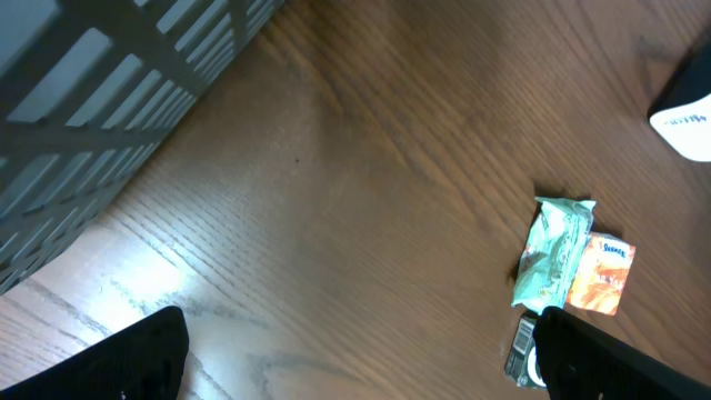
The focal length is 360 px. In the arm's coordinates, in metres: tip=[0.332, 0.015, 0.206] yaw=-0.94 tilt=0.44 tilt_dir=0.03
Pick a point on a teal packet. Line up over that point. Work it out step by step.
Teal packet: pixel (557, 242)
Where the gripper would land: (291, 216)
Offset right in the picture ≈ 0.239 m
Offset up in the picture ≈ -0.026 m
Picture right, in the arm's axes = (cos(yaw), sin(yaw)) = (cos(-0.94), sin(-0.94)) = (0.590, -0.808)
Picture up, in the arm's axes = (-sin(yaw), cos(yaw)) = (0.808, 0.590)
Move = offset right * picture right + offset up * picture up = 0.239 * (0.590, -0.808) + (-0.026) * (0.808, 0.590) = (0.120, -0.208) m
Target = tip + move = (0.332, 0.015) + (0.120, -0.208) = (0.452, -0.193) m
Length of the move = sqrt(0.120^2 + (-0.208)^2) = 0.240 m
Lined up to begin with (within 0.02 m)? 0.240 >= 0.02, so no
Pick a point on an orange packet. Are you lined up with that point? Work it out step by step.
Orange packet: pixel (608, 255)
Where the gripper would land: (291, 216)
Offset right in the picture ≈ 0.301 m
Offset up in the picture ≈ -0.041 m
Picture right, in the arm's axes = (cos(yaw), sin(yaw)) = (cos(-0.94), sin(-0.94)) = (0.590, -0.808)
Picture up, in the arm's axes = (-sin(yaw), cos(yaw)) = (0.808, 0.590)
Move = offset right * picture right + offset up * picture up = 0.301 * (0.590, -0.808) + (-0.041) * (0.808, 0.590) = (0.144, -0.267) m
Target = tip + move = (0.332, 0.015) + (0.144, -0.267) = (0.476, -0.252) m
Length of the move = sqrt(0.144^2 + (-0.267)^2) = 0.303 m
Lined up (within 0.02 m)? 0.303 >= 0.02, so no
